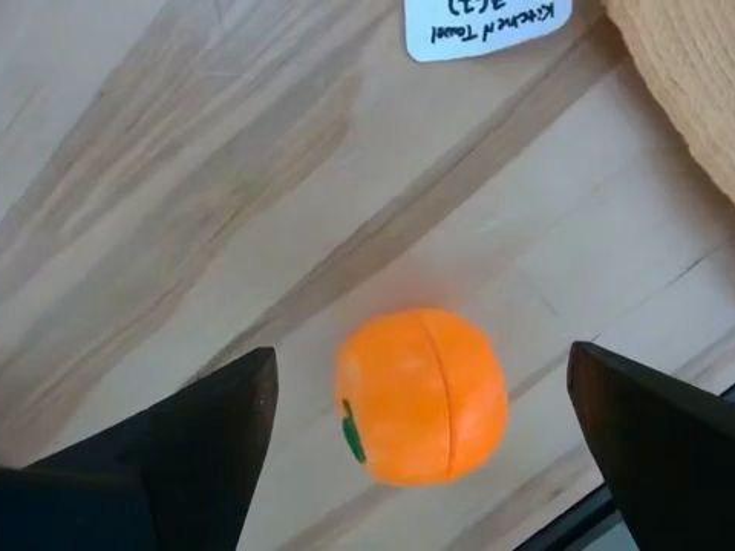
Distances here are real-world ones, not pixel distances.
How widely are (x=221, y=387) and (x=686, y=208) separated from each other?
0.545 feet

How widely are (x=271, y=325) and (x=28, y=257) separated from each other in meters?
0.082

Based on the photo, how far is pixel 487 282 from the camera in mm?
173

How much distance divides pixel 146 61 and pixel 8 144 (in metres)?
0.050

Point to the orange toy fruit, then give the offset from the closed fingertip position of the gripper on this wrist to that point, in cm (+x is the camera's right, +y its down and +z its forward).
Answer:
(420, 397), offset (0.2, 1.2, 2.2)

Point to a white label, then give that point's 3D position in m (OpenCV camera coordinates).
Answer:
[487, 25], at (0.036, -0.076, 0.149)

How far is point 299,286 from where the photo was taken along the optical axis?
0.170 metres

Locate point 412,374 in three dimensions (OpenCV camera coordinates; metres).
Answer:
(0.012, 0.027, 0.133)

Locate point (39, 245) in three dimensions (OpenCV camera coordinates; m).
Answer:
(-0.107, -0.010, 0.162)

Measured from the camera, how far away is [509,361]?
18.2cm

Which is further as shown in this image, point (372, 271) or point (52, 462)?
point (372, 271)

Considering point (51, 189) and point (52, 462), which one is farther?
point (51, 189)

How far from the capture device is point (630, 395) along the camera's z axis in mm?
82

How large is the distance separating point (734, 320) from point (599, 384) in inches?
5.12

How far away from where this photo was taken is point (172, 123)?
15.5 centimetres

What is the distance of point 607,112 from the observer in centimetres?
16.0

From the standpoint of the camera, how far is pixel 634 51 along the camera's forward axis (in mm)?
143

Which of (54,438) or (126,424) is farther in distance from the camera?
(54,438)

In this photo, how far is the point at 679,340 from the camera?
0.599 feet
